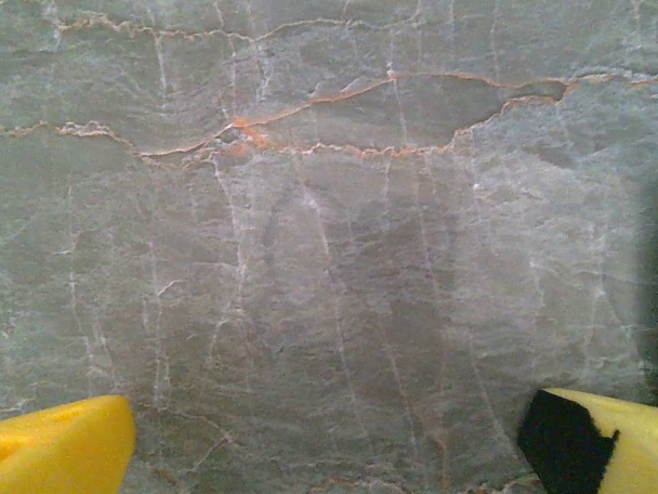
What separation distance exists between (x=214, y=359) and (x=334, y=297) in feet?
0.106

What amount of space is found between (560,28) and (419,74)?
0.102ft

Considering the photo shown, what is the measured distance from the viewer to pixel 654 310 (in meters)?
0.088

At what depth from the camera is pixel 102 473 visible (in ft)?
0.275

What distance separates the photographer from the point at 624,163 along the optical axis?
0.291 feet

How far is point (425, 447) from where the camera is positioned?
0.306 ft

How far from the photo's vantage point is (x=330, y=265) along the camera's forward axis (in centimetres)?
9.7

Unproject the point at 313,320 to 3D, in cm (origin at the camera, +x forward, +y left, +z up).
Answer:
(9.7, 0.4, -1.7)

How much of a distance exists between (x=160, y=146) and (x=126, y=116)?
0.48 inches

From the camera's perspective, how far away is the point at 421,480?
0.093 m

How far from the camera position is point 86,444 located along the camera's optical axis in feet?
0.259

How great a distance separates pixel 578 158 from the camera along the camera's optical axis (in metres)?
0.090

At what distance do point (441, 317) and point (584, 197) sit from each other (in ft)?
0.130

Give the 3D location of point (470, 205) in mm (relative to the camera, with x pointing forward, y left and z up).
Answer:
(93, -31, 9)

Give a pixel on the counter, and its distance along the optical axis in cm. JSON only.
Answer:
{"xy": [334, 204], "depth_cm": 9.7}
